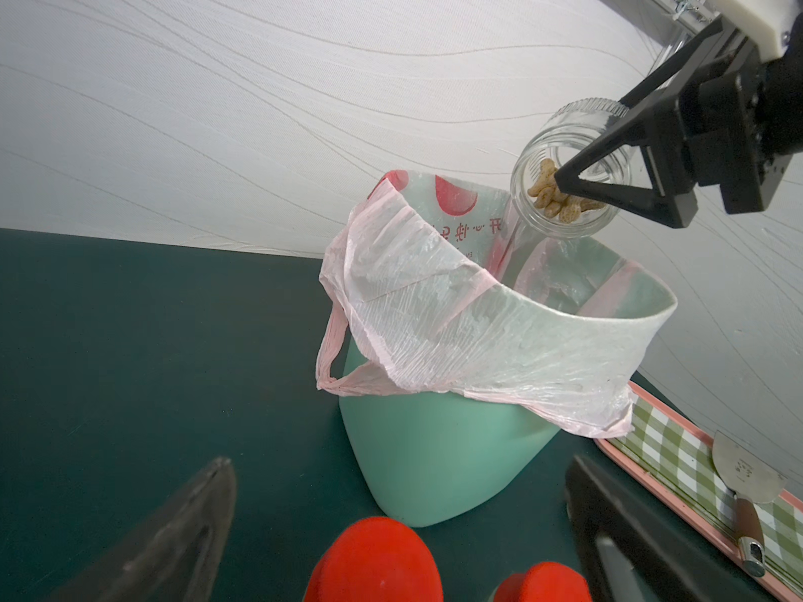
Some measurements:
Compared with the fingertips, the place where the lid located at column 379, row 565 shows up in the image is lower.
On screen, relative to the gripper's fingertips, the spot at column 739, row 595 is lower.
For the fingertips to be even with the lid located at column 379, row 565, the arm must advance 0.032 meters.
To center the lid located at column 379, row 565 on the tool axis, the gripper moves 0.010 meters left and 0.108 meters down.
